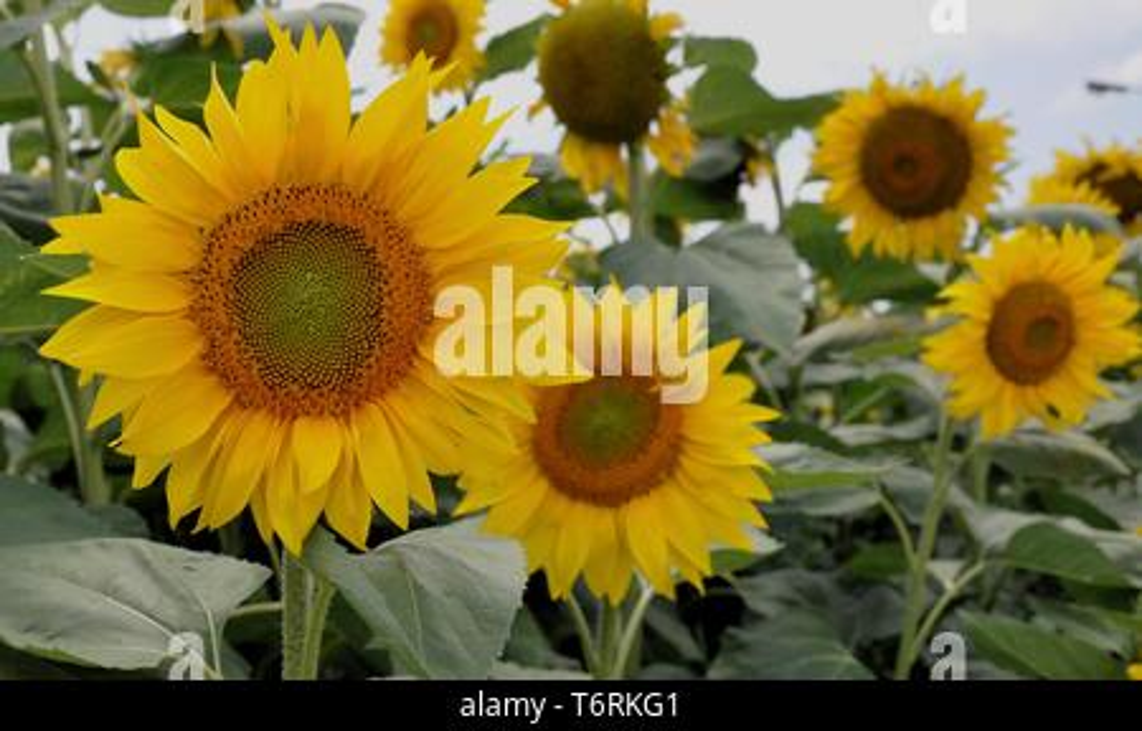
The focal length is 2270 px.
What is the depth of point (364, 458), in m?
1.047
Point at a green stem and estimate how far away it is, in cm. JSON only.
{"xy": [925, 549], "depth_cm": 181.4}
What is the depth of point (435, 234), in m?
1.056
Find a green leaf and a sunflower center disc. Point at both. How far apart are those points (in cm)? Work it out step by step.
Green leaf: at (432, 595), depth ≈ 102.7 cm
Sunflower center disc: at (310, 300), depth ≈ 106.6 cm
Offset across the image ≈ 14.7 cm
Depth offset = 106.6 - 102.7 = 3.9 cm
Total distance = sqrt(offset across the image^2 + depth offset^2) = sqrt(14.7^2 + 3.9^2) = 15.2 cm
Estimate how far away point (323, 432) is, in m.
1.054
